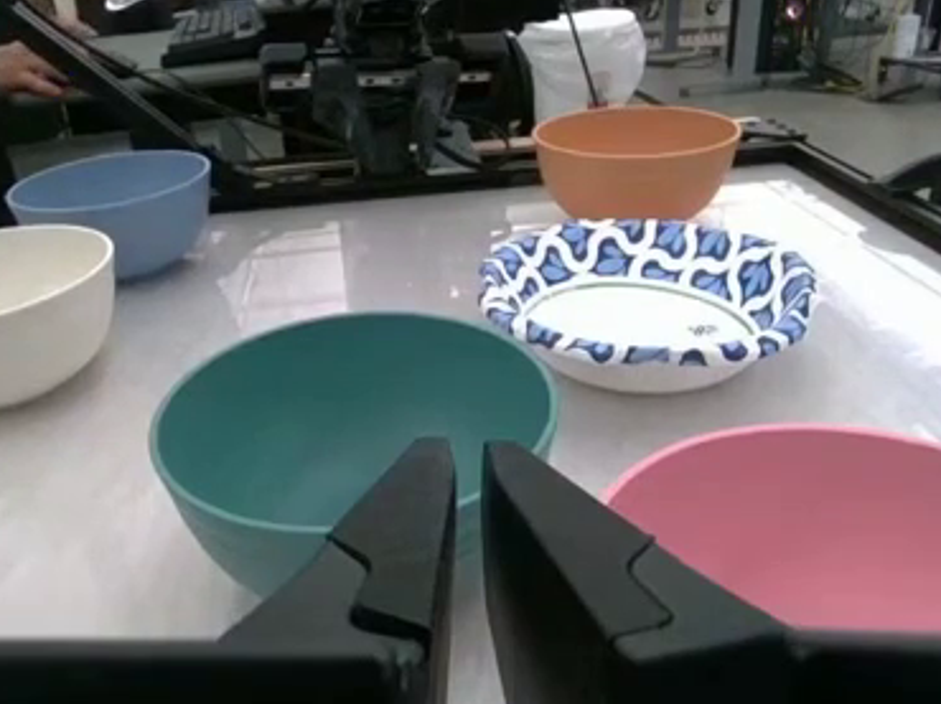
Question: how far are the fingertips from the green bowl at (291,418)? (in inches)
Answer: about 11.0 in

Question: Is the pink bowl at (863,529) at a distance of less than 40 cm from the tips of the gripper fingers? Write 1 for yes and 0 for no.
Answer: 1

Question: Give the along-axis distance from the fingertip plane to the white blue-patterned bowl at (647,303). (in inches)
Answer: about 14.9 in

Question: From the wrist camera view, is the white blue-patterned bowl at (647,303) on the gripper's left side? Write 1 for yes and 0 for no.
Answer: 0

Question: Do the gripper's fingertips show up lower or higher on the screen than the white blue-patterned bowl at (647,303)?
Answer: lower

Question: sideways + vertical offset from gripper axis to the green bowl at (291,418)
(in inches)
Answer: left 2.1 in / down 4.4 in

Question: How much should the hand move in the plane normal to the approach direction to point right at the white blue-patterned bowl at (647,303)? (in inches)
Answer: right 5.8 in / down 3.9 in

